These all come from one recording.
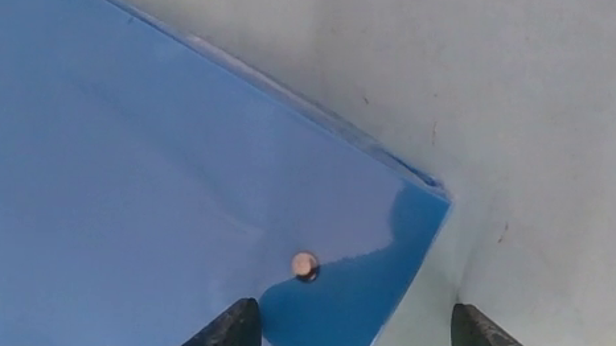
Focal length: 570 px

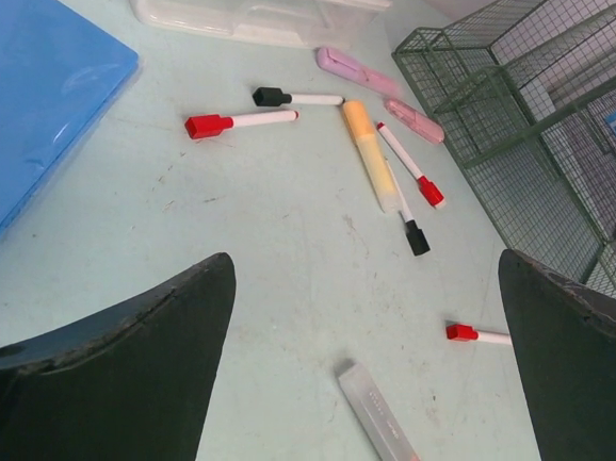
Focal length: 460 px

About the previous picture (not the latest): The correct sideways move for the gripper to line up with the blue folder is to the left.
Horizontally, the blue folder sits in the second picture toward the left.
